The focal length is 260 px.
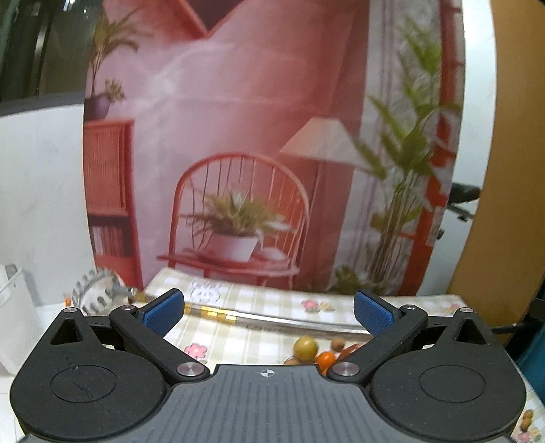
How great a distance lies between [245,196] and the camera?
0.743 meters

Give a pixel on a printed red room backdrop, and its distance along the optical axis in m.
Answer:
[255, 131], 0.682 m

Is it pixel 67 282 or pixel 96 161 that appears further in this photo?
pixel 67 282

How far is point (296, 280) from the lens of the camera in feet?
2.780

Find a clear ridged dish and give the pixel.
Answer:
[96,291]

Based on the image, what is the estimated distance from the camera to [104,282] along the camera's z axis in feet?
1.840

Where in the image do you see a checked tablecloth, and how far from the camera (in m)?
(258,334), 0.495 m

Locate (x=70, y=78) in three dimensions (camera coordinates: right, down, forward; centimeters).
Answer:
(-98.2, -71.4, 85.9)

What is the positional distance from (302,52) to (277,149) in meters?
0.288

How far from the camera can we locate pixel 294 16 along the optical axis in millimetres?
568

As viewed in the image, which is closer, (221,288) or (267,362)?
(267,362)

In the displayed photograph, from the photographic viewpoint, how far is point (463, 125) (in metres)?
1.002

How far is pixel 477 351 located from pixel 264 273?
0.794 m

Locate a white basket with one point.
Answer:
[8,308]

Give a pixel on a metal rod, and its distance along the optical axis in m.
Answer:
(272, 320), 0.509 m

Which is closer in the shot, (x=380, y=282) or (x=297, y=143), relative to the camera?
(x=297, y=143)

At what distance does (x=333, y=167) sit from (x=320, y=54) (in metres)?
0.330

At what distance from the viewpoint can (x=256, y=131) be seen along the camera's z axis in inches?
26.82

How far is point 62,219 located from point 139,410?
1398mm

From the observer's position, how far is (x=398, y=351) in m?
0.068

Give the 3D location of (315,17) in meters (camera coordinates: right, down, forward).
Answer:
(0.122, -0.575, 0.571)

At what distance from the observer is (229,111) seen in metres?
0.658
